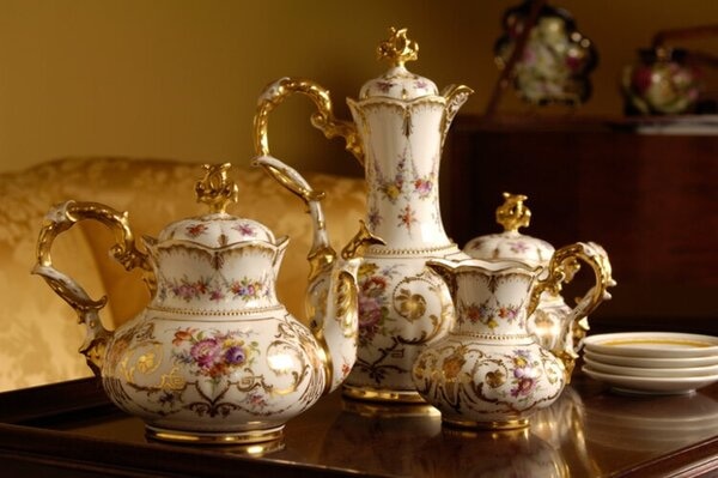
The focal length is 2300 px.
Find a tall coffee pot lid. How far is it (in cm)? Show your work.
Location: (399, 71)
Edges: (399, 30), (399, 98)
Size in pixels = 98 − 30 = 68 px
Real size ≈ 4.9 cm
Depth = focal length × real size ÷ size in pixels = 2300 × 4.9 ÷ 68 = 165.7 cm
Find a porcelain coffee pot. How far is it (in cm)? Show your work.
Location: (394, 209)
Edges: (390, 29), (405, 399)
Size in pixels = √((405 − 390)² + (399 − 29)²) = 370 px
Real size ≈ 26.5 cm
Depth = focal length × real size ÷ size in pixels = 2300 × 26.5 ÷ 370 = 164.7 cm
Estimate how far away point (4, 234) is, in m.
2.359
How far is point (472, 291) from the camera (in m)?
1.544
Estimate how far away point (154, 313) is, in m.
1.478
